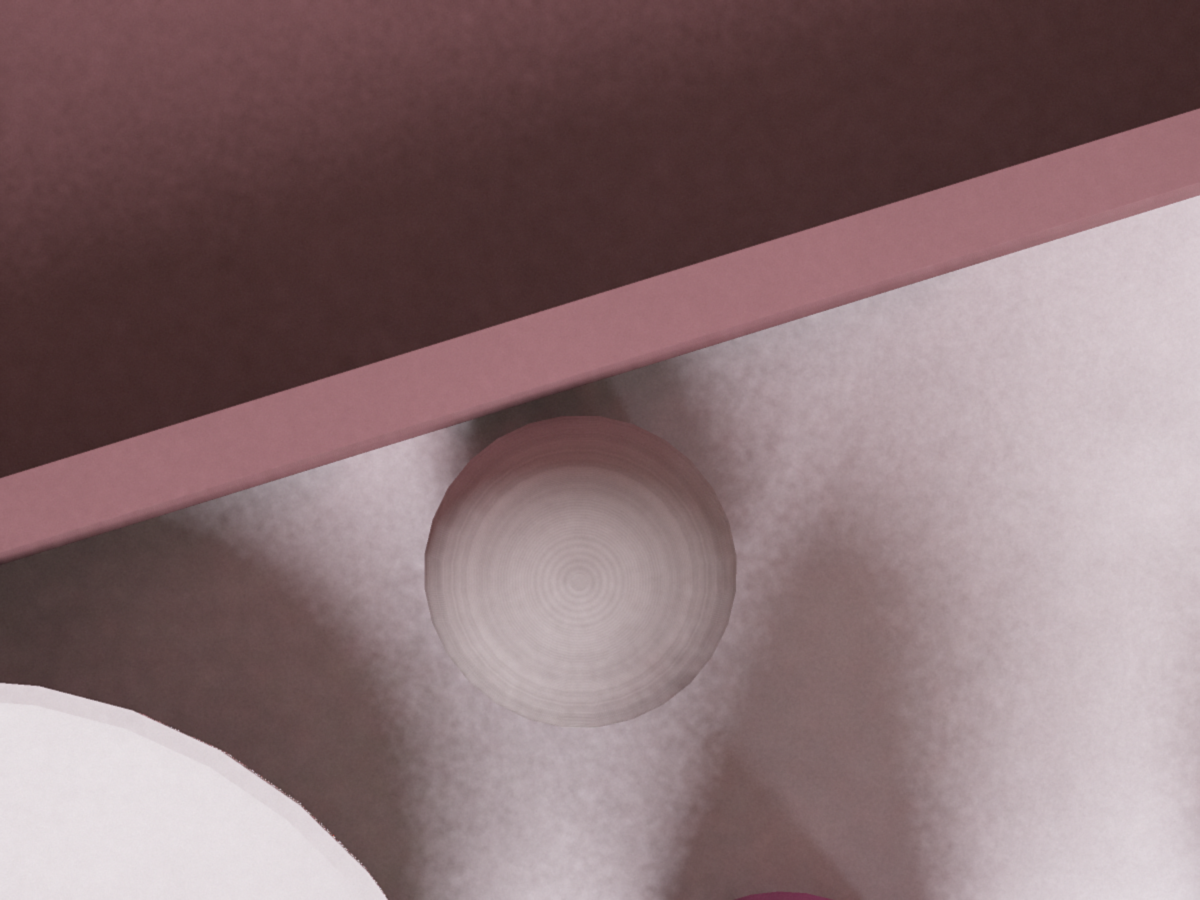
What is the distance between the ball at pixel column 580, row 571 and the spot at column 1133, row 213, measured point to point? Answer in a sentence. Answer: The 3D distance between the ball at pixel column 580, row 571 and the spot at column 1133, row 213 comes to 120 millimeters.
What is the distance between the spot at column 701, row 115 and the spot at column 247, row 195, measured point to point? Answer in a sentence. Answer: The 3D distance between the spot at column 701, row 115 and the spot at column 247, row 195 comes to 84 millimeters.
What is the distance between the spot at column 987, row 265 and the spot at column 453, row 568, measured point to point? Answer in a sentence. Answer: The 3D distance between the spot at column 987, row 265 and the spot at column 453, row 568 comes to 117 millimeters.
